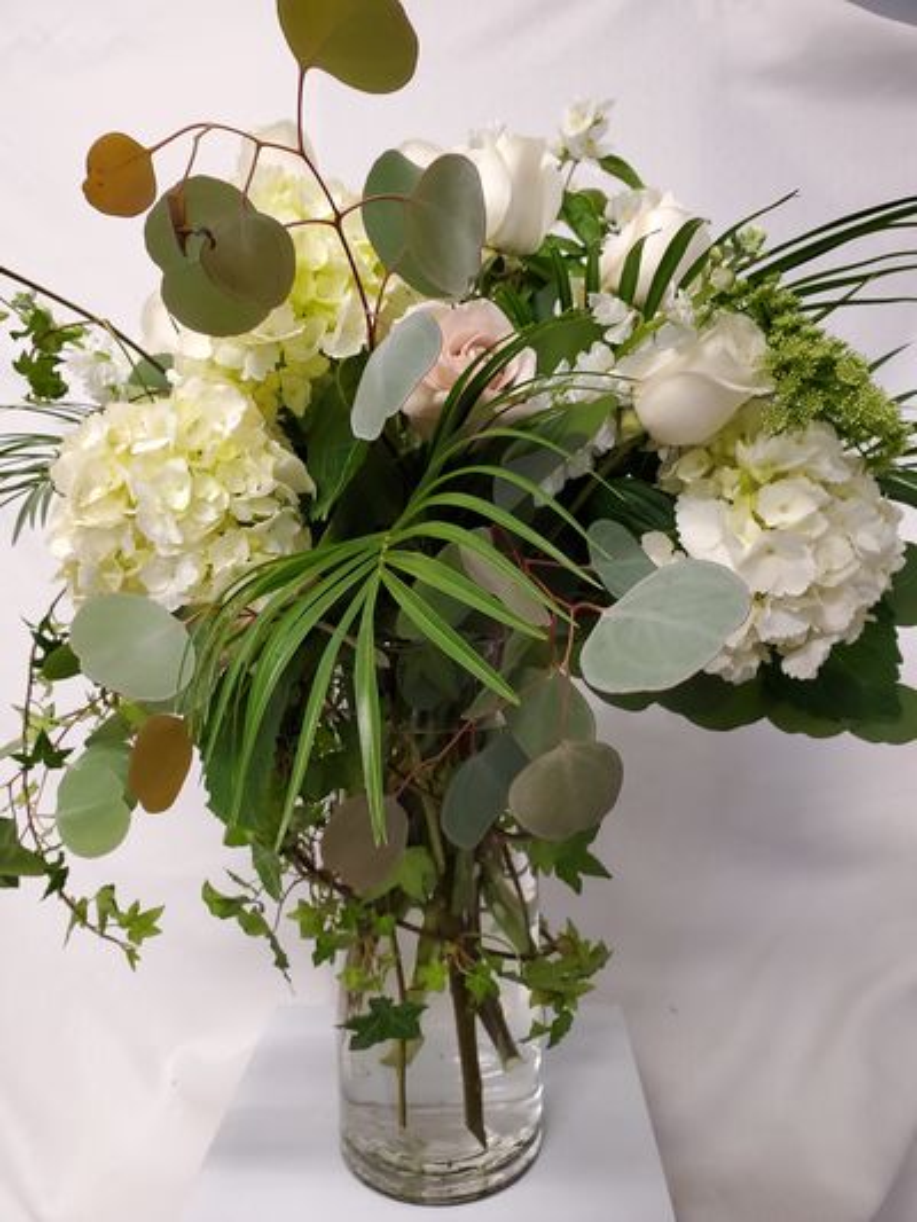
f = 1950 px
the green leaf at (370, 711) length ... 5 in
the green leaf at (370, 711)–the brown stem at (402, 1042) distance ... 15 in
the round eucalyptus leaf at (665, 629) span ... 3 in
